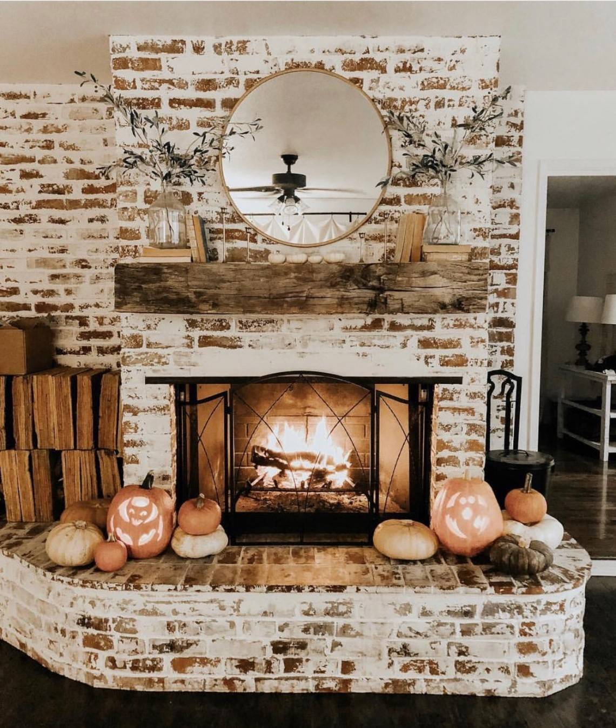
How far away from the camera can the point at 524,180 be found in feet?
10.7

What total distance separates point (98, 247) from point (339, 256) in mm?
1396

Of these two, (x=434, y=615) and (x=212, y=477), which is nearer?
(x=434, y=615)

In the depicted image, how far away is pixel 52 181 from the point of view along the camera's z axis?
9.96ft

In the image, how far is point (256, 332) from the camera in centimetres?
249

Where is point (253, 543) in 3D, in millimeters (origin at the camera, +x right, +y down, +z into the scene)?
(-234, 771, 2559)

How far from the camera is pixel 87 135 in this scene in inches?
118

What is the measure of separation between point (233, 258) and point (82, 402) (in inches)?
39.5

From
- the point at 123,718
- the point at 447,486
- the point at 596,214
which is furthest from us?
the point at 596,214

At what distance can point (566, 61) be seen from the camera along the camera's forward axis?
2.74 m

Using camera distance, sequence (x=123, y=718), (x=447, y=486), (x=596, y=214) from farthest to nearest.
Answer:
(x=596, y=214) > (x=447, y=486) > (x=123, y=718)

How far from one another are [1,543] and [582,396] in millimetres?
5344

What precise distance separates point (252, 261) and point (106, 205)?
105cm

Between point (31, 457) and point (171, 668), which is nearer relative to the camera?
point (171, 668)

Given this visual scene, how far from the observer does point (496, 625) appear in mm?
2127

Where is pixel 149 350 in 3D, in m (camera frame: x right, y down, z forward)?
(-0.66, -0.06, 2.49)

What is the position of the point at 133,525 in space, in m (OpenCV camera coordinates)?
(-0.68, 0.62, 2.30)

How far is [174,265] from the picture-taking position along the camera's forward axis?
2.29 meters

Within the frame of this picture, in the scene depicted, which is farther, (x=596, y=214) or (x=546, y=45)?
(x=596, y=214)

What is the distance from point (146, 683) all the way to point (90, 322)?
1.76 m

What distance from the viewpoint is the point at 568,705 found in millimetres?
2057

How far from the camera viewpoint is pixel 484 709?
6.72 feet

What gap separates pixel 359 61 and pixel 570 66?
112 centimetres
